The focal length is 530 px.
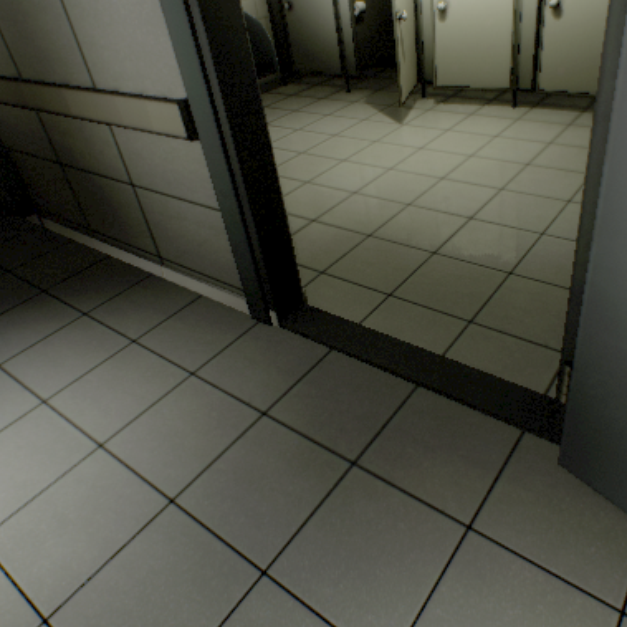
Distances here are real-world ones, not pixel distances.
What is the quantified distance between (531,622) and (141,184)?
8.97ft

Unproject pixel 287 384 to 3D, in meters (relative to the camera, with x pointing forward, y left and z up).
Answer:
(2.54, 0.11, -0.33)

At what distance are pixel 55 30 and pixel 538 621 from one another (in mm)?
3275

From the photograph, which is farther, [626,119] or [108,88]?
[108,88]

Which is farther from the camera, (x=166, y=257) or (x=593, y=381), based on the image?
(x=166, y=257)

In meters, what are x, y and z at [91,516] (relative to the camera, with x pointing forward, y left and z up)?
(2.17, 0.82, -0.76)

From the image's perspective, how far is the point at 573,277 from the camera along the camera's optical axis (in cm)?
155

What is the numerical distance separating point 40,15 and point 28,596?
2.62 metres

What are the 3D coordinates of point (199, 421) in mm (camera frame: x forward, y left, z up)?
(2463, 489, -468)

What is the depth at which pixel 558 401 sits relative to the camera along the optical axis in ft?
6.16

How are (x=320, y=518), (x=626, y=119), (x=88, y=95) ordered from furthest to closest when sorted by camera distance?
(x=88, y=95), (x=320, y=518), (x=626, y=119)

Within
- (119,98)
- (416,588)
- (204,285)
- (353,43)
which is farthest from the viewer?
(353,43)

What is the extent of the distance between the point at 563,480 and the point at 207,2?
2.22 metres

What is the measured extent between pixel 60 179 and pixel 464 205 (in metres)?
2.78

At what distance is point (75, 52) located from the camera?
274cm

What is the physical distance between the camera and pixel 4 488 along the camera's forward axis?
2.36m

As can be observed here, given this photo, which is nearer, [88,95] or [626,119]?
[626,119]

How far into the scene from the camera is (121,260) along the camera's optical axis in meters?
3.79

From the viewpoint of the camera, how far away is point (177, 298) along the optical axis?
329 centimetres

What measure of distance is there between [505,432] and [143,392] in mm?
1684

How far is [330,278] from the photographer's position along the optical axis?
319cm

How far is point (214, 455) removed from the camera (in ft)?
7.52

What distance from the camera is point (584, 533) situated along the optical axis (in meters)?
1.73
